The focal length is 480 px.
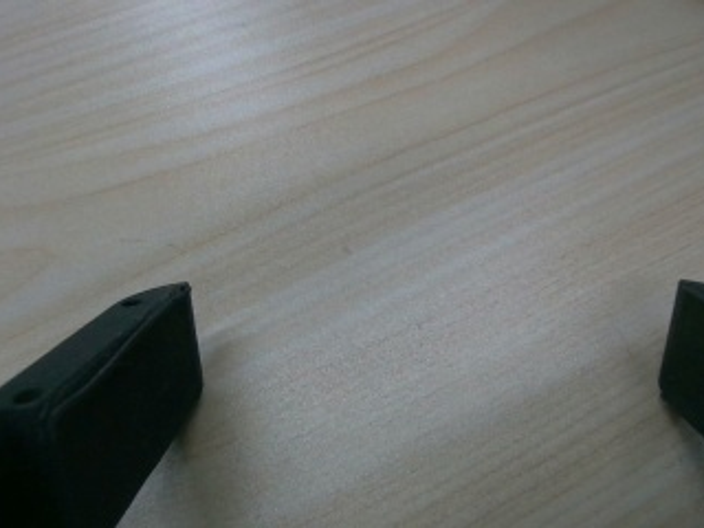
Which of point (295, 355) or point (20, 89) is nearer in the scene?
point (295, 355)

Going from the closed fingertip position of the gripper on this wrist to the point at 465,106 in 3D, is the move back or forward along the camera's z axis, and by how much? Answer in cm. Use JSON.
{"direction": "forward", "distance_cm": 3.8}

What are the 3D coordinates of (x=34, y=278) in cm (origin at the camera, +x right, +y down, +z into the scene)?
(-8.2, 0.4, 13.1)

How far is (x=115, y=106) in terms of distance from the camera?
158 mm

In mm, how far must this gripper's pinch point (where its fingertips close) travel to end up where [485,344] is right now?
18

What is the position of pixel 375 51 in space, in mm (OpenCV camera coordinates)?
(8, -73, 164)

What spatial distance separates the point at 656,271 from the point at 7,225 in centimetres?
17.6

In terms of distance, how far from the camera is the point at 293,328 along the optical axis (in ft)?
0.393

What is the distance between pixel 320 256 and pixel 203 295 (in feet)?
0.103

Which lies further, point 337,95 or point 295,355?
point 337,95

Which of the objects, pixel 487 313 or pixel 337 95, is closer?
pixel 487 313

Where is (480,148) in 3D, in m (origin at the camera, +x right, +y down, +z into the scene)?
(0.039, -0.035, 0.142)

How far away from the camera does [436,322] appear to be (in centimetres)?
11.8

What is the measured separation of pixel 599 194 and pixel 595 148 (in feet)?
0.057

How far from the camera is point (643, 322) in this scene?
0.114 metres

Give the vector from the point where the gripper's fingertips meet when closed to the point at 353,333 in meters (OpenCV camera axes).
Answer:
(-0.019, 0.010, 0.006)

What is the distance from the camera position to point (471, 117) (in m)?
0.148

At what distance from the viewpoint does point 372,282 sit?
0.408ft

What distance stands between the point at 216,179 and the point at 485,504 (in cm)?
11.0

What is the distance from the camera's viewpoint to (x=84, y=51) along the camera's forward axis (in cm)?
17.1

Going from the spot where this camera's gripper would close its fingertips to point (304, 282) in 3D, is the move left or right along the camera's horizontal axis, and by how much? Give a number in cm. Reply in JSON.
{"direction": "left", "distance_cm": 3.1}

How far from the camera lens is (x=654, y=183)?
5.23 inches

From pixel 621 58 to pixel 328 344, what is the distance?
0.140m

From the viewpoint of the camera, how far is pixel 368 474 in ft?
0.340

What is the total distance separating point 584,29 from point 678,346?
0.131m
